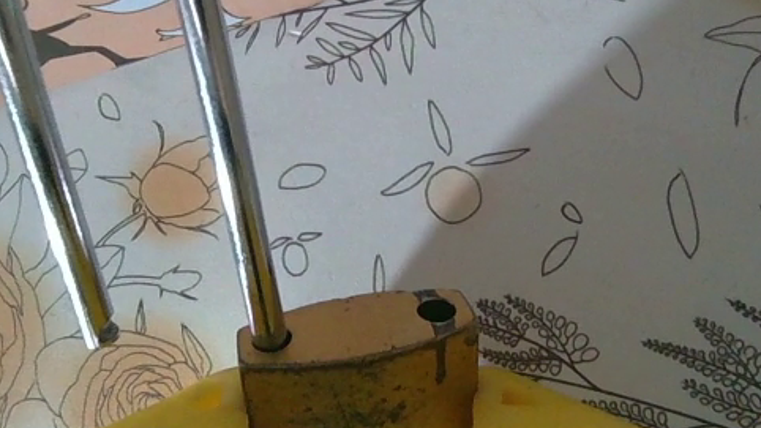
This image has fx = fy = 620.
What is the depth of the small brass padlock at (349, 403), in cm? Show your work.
True size ≈ 3.0 cm
Edges: (247, 419), (475, 384)
Apparent size = √((475 − 247)² + (419 − 384)²) = 231 px
Distance = focal length × true size ÷ apparent size = 620 × 3.0 ÷ 231 = 8.1 cm
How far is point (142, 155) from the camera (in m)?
0.11
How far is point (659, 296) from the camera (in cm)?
9.3
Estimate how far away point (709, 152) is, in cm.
9.4
